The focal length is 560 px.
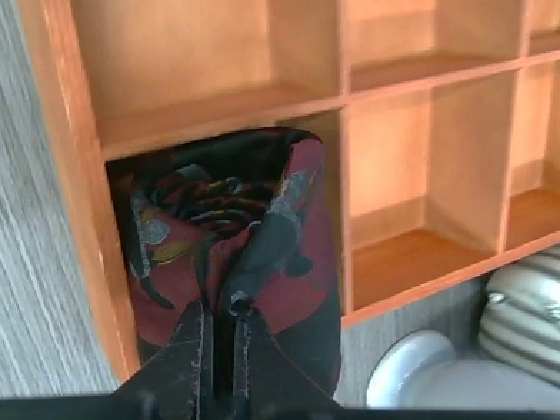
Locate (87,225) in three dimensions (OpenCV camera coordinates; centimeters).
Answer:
(-5.8, 0.5, 16.5)

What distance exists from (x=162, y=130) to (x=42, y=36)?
4.0 centimetres

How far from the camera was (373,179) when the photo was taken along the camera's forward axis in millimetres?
264

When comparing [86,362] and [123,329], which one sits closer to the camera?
[123,329]

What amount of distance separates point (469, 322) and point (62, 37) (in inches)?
11.11

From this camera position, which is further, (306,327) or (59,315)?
(59,315)

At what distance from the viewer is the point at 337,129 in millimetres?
192

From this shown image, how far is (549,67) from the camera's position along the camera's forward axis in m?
0.304

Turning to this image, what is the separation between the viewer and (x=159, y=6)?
19.3 centimetres

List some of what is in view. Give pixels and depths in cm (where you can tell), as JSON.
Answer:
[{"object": "maroon rolled tie", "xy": [287, 246]}, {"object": "orange wooden tray", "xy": [66, 125], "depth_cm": 15.1}]

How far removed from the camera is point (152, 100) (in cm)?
20.0

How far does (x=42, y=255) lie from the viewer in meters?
0.197

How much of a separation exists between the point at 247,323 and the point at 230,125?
68mm

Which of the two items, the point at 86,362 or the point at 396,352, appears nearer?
the point at 86,362

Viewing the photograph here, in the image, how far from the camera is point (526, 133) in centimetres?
30.9

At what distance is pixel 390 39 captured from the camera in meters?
0.246

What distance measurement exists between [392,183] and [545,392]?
0.118m

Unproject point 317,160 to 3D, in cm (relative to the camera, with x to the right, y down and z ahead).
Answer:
(1.0, -1.3, 15.3)
